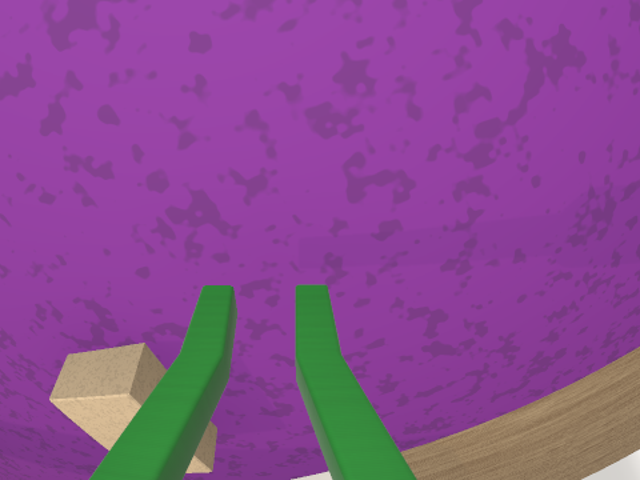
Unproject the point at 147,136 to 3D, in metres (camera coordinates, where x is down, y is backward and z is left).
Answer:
(-0.031, -0.111, 0.051)

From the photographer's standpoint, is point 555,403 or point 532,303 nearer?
point 532,303

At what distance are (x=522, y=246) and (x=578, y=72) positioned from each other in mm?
67

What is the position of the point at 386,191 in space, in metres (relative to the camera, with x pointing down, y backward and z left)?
(-0.015, -0.127, -0.021)

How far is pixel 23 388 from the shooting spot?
18.7 centimetres

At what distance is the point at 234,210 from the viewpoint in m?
0.128

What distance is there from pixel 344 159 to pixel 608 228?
0.118 metres

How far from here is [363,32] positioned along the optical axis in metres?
0.098

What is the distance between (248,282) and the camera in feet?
0.477

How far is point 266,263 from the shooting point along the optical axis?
0.141m

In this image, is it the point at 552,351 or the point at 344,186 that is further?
the point at 552,351

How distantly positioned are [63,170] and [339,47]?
0.094m

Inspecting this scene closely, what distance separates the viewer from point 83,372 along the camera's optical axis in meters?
0.154

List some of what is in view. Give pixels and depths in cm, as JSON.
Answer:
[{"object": "box", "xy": [116, 395], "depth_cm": 14.0}]

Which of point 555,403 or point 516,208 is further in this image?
point 555,403

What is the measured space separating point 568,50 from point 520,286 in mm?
95

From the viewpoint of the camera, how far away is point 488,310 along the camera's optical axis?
0.536 ft

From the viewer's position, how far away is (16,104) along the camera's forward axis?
0.323ft
